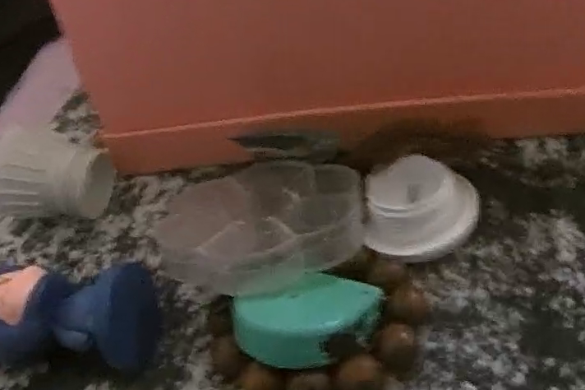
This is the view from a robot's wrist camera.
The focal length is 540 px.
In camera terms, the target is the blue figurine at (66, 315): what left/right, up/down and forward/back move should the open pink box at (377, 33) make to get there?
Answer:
Left 6.1 inches / down 5.6 inches / back 0.9 inches.
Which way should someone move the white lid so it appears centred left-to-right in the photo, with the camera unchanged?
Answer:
Left.
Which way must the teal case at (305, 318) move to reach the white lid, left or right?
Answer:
Right.
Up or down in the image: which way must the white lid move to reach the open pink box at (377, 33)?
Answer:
Up.
